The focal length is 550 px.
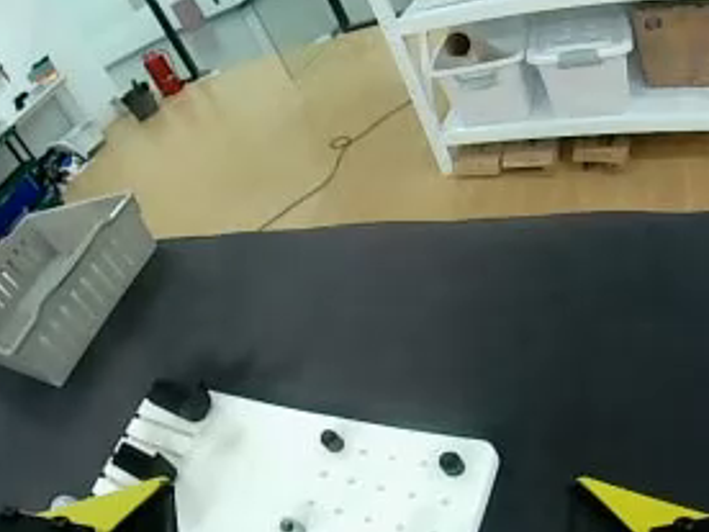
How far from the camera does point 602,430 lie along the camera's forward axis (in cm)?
26.1

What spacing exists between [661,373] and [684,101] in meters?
1.47

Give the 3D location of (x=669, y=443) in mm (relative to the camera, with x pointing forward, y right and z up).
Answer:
(237, 162, -91)

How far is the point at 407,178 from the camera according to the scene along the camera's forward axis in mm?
1965

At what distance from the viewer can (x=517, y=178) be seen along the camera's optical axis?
1698mm

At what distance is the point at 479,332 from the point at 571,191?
1360mm

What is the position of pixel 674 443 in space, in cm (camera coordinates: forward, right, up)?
(23.5, 16.5, -9.1)

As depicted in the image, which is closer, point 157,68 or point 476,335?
point 476,335

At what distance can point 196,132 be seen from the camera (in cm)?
334.4

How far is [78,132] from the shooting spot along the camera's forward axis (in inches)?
165.71

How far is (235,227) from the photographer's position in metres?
2.24

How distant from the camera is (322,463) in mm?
317

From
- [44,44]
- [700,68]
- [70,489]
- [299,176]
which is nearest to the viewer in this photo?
[70,489]

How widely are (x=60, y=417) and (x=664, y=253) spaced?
1.831 feet

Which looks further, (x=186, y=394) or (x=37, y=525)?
(x=186, y=394)

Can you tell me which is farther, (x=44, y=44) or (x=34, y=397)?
(x=44, y=44)

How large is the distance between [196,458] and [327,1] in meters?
3.70

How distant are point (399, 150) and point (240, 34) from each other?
2591mm

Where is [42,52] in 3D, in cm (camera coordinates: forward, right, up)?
(410.3, -286.6, 197.3)

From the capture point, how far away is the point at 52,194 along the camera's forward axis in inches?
143.20

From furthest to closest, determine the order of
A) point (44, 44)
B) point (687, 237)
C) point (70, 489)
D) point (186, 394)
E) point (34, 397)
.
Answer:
point (44, 44)
point (34, 397)
point (70, 489)
point (186, 394)
point (687, 237)

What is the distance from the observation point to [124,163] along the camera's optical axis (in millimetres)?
3616

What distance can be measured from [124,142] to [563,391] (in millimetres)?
4333
